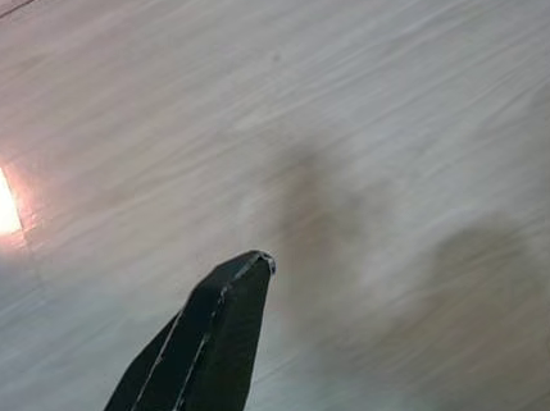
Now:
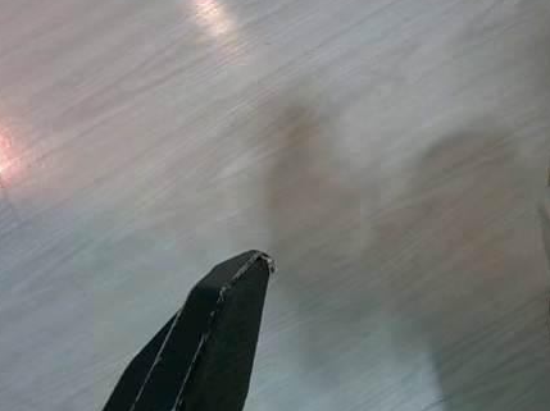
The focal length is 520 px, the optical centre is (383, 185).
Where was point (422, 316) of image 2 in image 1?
[432, 410]
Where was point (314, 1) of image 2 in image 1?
[336, 100]
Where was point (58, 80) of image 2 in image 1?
[95, 165]
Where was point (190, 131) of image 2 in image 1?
[215, 218]
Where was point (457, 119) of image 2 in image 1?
[468, 215]
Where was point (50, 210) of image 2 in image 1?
[78, 290]
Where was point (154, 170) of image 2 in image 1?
[179, 255]
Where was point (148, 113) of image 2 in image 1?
[176, 199]
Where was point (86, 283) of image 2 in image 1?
[106, 364]
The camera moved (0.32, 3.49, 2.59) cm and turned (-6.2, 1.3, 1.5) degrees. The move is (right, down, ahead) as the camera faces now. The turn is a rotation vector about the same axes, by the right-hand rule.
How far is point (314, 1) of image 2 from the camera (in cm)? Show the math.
Same point in image 1: (336, 100)
Lens distortion: small
With the camera's turn undone = (336, 100) rotated by (6.2, -1.3, -1.5) degrees = (320, 42)
Parallax in y = 42 - 1 = 41 px
Pixels from centre = 42 - 185 = -143 px
Depth = (focal length · move down - pixels from centre · move ahead) / parallax = (520 · 3.49 - (-143) · 2.59) / 41 = (1814.8 - (-370.37)) / 41 = 2185.17 / 41 = 53.3 cm
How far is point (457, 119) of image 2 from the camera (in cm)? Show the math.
Same point in image 1: (468, 215)
Lens distortion: small
With the camera's turn undone = (468, 215) rotated by (6.2, -1.3, -1.5) degrees = (456, 157)
Parallax in y = 157 - 119 = 38 px
Pixels from centre = 157 - 185 = -28 px
Depth = (focal length · move down - pixels from centre · move ahead) / parallax = (520 · 3.49 - (-28) · 2.59) / 38 = (1814.8 - (-72.52)) / 38 = 1887.32 / 38 = 49.7 cm
